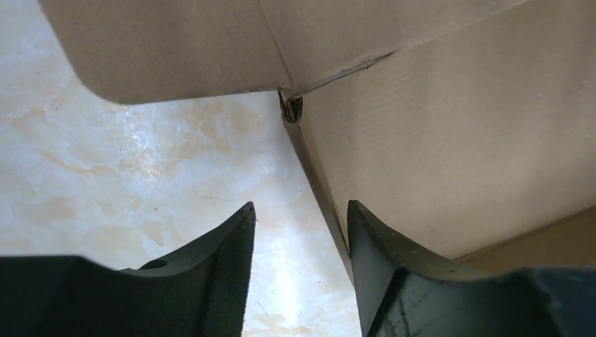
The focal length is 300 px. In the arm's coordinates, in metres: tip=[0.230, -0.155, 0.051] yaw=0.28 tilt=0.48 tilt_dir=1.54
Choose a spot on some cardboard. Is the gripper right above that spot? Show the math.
Cardboard: at (443, 135)
Going straight down, the gripper lands at: (292, 174)
Error right in the picture: about 0.094 m
Error up in the picture: about 0.022 m
Picture right, in the arm's axes = (cos(yaw), sin(yaw)) = (cos(0.28), sin(0.28)) = (0.961, 0.276)
Picture up, in the arm's axes = (-sin(yaw), cos(yaw)) = (-0.276, 0.961)
Move = error right * picture right + error up * picture up = 0.094 * (0.961, 0.276) + 0.022 * (-0.276, 0.961) = (0.084, 0.047) m
New position = tip + move = (0.230, -0.155) + (0.084, 0.047) = (0.314, -0.108) m
Distance to move = sqrt(0.084^2 + 0.047^2) = 0.096 m
Lined up (within 0.02 m)? 0.096 >= 0.02, so no
